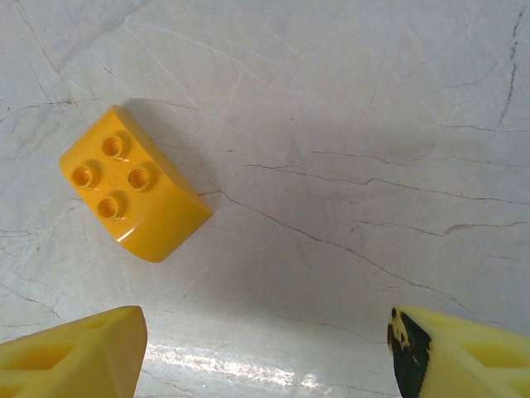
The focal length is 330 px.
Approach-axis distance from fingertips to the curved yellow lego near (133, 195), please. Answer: 0.041 meters
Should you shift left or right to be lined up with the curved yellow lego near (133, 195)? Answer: left
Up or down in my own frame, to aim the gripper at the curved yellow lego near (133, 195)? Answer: up
